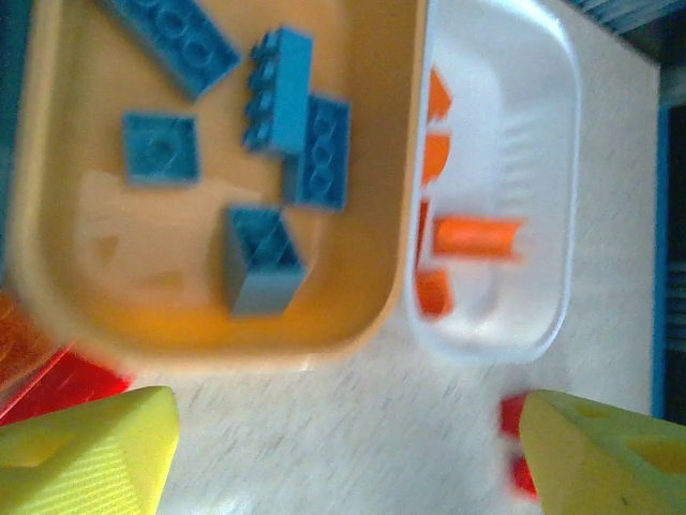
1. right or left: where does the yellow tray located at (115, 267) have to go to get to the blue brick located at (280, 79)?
Right
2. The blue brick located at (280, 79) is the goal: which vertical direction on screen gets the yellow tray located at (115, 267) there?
Up
